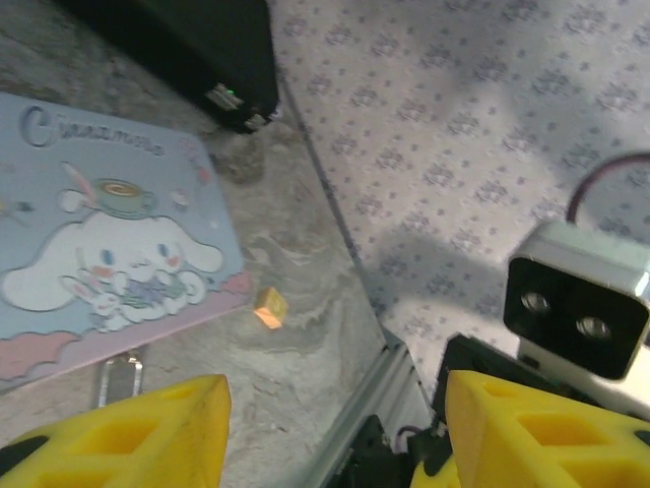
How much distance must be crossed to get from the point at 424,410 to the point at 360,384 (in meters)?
0.22

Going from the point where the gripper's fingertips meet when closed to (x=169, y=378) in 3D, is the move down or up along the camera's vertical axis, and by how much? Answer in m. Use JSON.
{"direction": "down", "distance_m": 0.062}

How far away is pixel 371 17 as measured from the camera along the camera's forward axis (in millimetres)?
659

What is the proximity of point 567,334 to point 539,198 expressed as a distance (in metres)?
0.53

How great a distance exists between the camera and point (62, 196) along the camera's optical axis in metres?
0.19

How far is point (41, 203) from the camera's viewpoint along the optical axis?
0.579ft

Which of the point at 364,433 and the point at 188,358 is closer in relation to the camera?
the point at 188,358

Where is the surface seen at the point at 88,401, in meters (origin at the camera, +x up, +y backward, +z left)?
(-0.093, -0.235, 0.144)

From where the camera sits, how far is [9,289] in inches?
6.12

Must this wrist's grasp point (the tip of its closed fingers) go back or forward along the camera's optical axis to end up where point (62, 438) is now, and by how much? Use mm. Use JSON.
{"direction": "back", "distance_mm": 30}

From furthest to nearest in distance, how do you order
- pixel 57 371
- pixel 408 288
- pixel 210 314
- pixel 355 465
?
pixel 408 288, pixel 355 465, pixel 210 314, pixel 57 371

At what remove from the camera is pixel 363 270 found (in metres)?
0.73

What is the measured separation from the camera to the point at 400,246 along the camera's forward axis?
69.8 centimetres

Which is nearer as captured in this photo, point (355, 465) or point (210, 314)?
point (210, 314)

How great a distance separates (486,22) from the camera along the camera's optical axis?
0.59 meters

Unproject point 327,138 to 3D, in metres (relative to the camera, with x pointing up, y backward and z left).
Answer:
(0.192, -0.723, 0.004)

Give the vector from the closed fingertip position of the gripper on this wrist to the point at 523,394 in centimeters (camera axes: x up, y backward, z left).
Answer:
(0.6, 1.8, -3.6)

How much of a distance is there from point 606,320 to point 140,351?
270mm

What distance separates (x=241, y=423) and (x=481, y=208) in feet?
1.60

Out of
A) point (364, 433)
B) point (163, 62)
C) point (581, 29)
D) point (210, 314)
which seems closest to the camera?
point (210, 314)

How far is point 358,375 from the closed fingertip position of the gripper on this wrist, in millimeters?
458

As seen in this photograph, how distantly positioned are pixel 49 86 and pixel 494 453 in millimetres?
350

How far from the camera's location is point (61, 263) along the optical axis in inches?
6.93

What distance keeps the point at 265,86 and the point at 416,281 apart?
1.362 ft

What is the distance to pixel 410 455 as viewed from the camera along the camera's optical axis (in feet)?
1.25

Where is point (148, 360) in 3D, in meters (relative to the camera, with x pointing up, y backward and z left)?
(-0.081, -0.278, 0.127)

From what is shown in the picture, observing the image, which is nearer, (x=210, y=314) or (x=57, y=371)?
(x=57, y=371)
